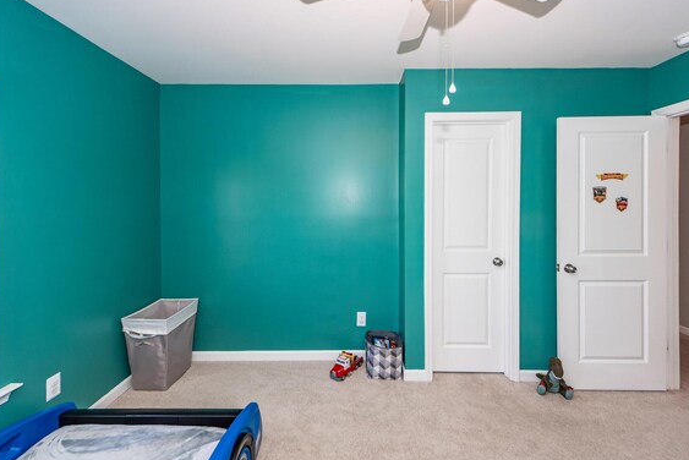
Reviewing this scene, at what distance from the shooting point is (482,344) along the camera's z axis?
2.70m

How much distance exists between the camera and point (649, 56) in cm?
228

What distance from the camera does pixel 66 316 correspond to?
6.90 ft

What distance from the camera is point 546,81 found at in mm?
2506

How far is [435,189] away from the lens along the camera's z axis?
2625mm

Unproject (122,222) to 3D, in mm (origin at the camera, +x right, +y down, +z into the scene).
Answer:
(-1673, -63, 2594)

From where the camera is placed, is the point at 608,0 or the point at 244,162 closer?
the point at 608,0

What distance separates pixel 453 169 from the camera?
8.62 feet

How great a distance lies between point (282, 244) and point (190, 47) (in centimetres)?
164

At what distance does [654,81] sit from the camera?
2.43 metres

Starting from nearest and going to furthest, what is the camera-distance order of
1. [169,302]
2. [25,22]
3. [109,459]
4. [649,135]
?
[109,459]
[25,22]
[649,135]
[169,302]

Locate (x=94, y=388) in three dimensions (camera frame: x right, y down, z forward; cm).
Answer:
(-168, 107, 233)

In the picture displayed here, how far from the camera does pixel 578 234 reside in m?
2.41

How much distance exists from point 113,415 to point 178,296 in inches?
53.0

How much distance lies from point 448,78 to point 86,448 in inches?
122

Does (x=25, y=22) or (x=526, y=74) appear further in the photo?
(x=526, y=74)

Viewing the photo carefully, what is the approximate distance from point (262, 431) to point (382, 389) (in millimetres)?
922

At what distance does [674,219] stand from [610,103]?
997mm

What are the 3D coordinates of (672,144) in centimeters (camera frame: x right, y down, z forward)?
(243, -63, 234)

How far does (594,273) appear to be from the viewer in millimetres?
2409

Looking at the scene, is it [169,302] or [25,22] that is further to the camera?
[169,302]

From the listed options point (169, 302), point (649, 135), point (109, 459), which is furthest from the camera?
point (169, 302)

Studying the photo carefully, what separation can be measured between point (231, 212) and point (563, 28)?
280 centimetres
